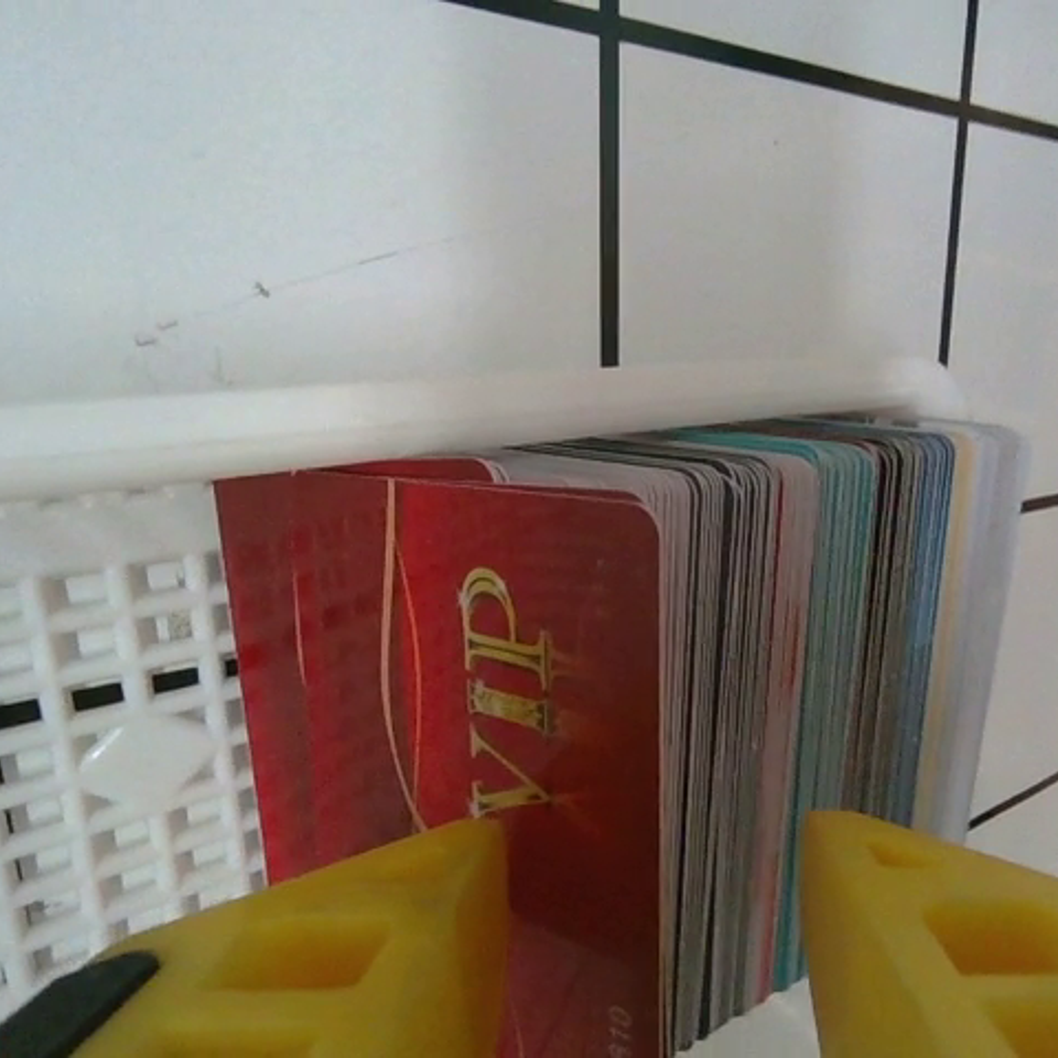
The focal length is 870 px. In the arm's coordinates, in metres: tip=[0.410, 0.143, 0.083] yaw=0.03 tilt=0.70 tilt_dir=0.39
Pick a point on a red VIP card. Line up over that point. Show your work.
Red VIP card: at (452, 666)
Where the gripper would land: (651, 859)
Offset right in the image: about -0.010 m
Offset up in the image: about 0.017 m
Image right, in the arm's axes = (cos(yaw), sin(yaw)) = (cos(0.03), sin(0.03)) = (1.000, 0.030)
Image up, in the arm's axes = (-sin(yaw), cos(yaw)) = (-0.030, 1.000)
Move = offset right * image right + offset up * image up = -0.010 * (1.000, 0.030) + 0.017 * (-0.030, 1.000) = (-0.011, 0.017) m
Goal = tip + move = (0.410, 0.143) + (-0.011, 0.017) = (0.399, 0.160) m
Distance to move = sqrt((-0.011)^2 + 0.017^2) = 0.02025 m
Lined up already (within 0.02 m)? 0.02025 >= 0.02, so no
